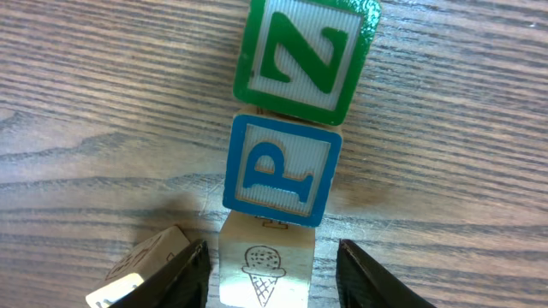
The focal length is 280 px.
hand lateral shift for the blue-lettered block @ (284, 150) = Right: 0.4 cm.
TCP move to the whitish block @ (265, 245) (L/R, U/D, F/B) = Left: 0.2 cm, up: 0.8 cm, back: 0.4 cm.
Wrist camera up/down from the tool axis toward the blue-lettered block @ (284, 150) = Up.
